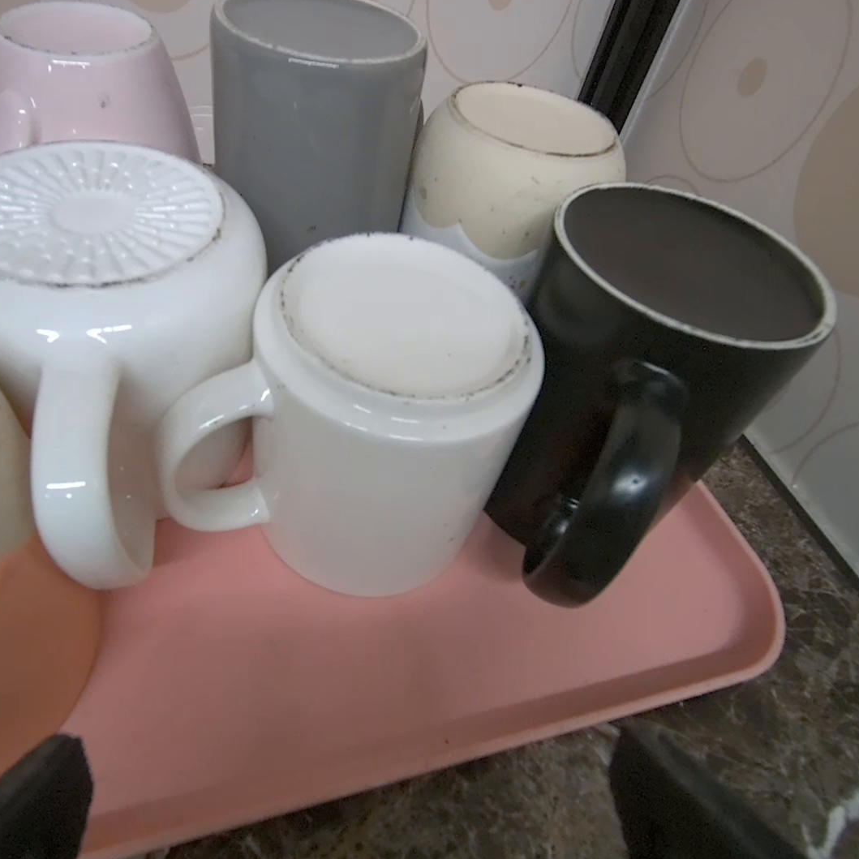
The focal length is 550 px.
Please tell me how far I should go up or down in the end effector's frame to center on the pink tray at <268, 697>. down by 0.047 metres
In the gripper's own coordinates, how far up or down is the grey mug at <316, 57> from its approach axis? up by 0.113 metres
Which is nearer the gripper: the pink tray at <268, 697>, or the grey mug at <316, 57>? the pink tray
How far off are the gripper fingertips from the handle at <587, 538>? ~0.075 metres
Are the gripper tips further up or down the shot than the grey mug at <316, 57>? down
